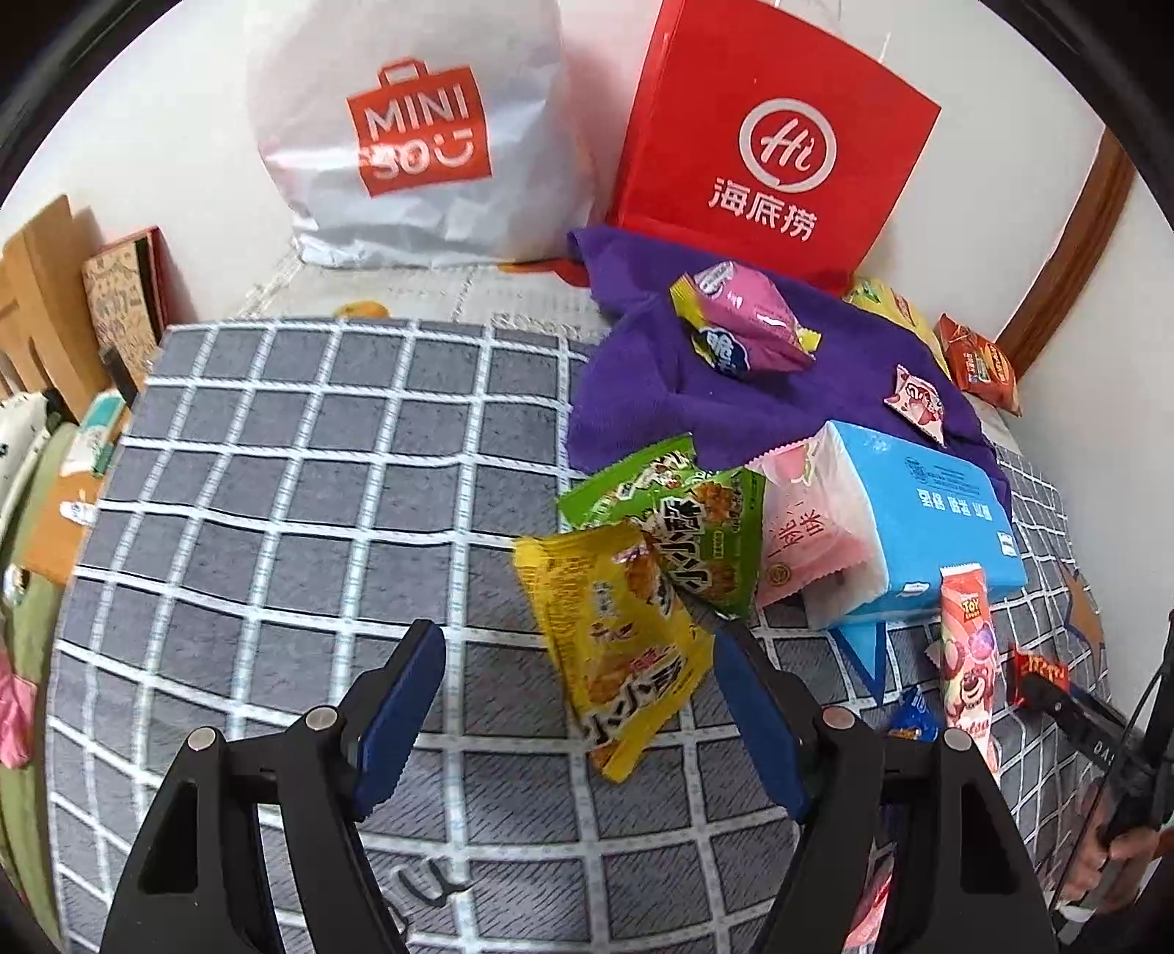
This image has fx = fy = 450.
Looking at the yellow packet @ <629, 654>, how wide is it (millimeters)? That'd be about 46 mm.
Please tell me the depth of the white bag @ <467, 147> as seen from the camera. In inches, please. Approximately 8.4 in.
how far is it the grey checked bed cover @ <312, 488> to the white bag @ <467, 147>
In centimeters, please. About 23.2 cm.
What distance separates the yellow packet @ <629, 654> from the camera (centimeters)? Somewhere near 12.8 cm.
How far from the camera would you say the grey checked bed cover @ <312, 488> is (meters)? The camera is 0.174 m from the grey checked bed cover @ <312, 488>.
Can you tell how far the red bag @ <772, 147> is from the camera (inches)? Around 9.5 in.
